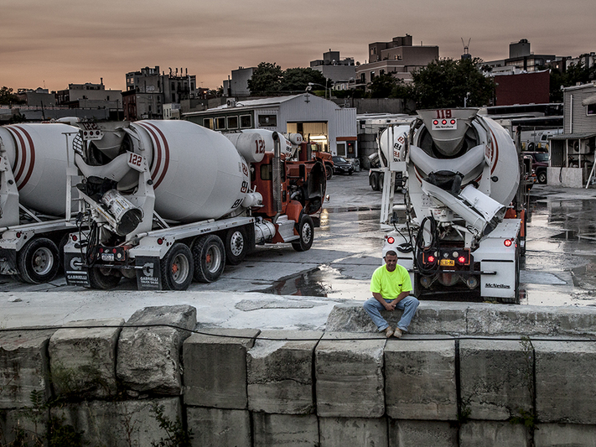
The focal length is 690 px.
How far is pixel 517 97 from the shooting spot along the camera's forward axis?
5834 centimetres

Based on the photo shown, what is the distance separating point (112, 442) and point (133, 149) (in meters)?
6.59

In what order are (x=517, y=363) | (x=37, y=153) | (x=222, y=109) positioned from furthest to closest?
(x=222, y=109) > (x=37, y=153) > (x=517, y=363)

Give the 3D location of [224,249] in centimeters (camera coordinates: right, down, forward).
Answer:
(-153, 54, 1433)

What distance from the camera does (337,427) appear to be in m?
6.37

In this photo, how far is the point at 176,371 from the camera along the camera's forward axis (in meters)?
6.61

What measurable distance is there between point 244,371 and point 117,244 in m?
6.70

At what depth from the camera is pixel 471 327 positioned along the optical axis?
704 cm

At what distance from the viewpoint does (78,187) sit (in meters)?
12.2

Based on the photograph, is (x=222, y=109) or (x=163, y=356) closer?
(x=163, y=356)

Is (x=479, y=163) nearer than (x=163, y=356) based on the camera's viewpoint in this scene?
No

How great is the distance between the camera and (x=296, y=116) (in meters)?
49.6

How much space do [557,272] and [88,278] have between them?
9179mm

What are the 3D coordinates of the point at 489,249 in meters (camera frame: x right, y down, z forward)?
(3.02, 0.41, 10.89)

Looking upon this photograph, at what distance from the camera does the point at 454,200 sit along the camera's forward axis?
10767mm

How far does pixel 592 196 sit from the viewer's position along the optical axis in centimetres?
2933

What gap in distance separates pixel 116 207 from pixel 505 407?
26.0 feet

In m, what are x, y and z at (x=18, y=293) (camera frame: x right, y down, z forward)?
(-4.55, 1.15, 11.22)

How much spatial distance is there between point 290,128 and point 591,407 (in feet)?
147

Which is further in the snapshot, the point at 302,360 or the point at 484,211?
the point at 484,211

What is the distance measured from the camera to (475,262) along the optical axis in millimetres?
10878

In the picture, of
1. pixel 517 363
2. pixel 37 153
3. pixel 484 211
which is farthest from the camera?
pixel 37 153

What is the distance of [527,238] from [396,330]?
43.1ft
